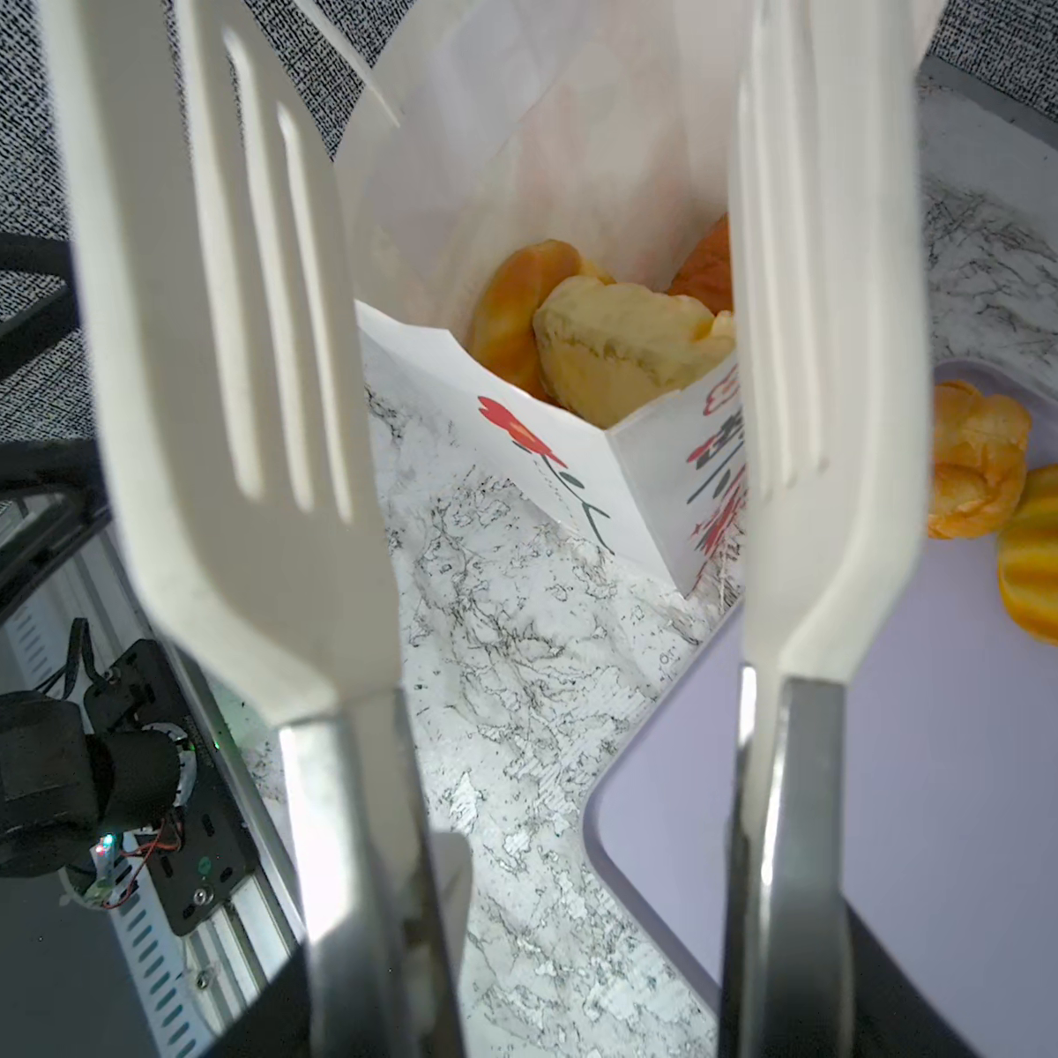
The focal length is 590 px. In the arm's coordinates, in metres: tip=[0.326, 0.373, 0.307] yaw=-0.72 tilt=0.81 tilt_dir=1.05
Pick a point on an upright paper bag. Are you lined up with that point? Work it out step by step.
Upright paper bag: at (506, 119)
Where the gripper would land if it went straight down: (696, 762)
Gap right in the image: about -0.050 m
Gap up in the image: about 0.225 m
Image right, in the arm's axes = (cos(yaw), sin(yaw)) = (cos(-0.72), sin(-0.72)) = (0.752, -0.659)
Image up, in the arm's axes = (-sin(yaw), cos(yaw)) = (0.659, 0.752)
Move = gap right * image right + gap up * image up = -0.050 * (0.752, -0.659) + 0.225 * (0.659, 0.752) = (0.111, 0.202) m
New position = tip + move = (0.326, 0.373) + (0.111, 0.202) = (0.437, 0.575) m
Length of the move = sqrt(0.111^2 + 0.202^2) = 0.230 m
Lined up (within 0.02 m)? 0.230 >= 0.02, so no
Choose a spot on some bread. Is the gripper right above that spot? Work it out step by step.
Bread: at (623, 358)
Where the gripper would land if it went straight down: (696, 762)
Gap right in the image: about -0.012 m
Gap up in the image: about 0.147 m
Image right, in the arm's axes = (cos(yaw), sin(yaw)) = (cos(-0.72), sin(-0.72)) = (0.752, -0.659)
Image up, in the arm's axes = (-sin(yaw), cos(yaw)) = (0.659, 0.752)
Move = gap right * image right + gap up * image up = -0.012 * (0.752, -0.659) + 0.147 * (0.659, 0.752) = (0.088, 0.118) m
New position = tip + move = (0.326, 0.373) + (0.088, 0.118) = (0.414, 0.491) m
Length of the move = sqrt(0.088^2 + 0.118^2) = 0.147 m
Lined up (within 0.02 m)? 0.147 >= 0.02, so no
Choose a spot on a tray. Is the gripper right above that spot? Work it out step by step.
Tray: at (964, 824)
Where the gripper would land if it went straight down: (696, 762)
Gap right in the image: about 0.143 m
Gap up in the image: about -0.028 m
Image right, in the arm's axes = (cos(yaw), sin(yaw)) = (cos(-0.72), sin(-0.72)) = (0.752, -0.659)
Image up, in the arm's axes = (-sin(yaw), cos(yaw)) = (0.659, 0.752)
Move = gap right * image right + gap up * image up = 0.143 * (0.752, -0.659) + (-0.028) * (0.659, 0.752) = (0.089, -0.115) m
New position = tip + move = (0.326, 0.373) + (0.089, -0.115) = (0.415, 0.258) m
Length of the move = sqrt(0.089^2 + (-0.115)^2) = 0.145 m
Lined up (within 0.02 m)? 0.145 >= 0.02, so no
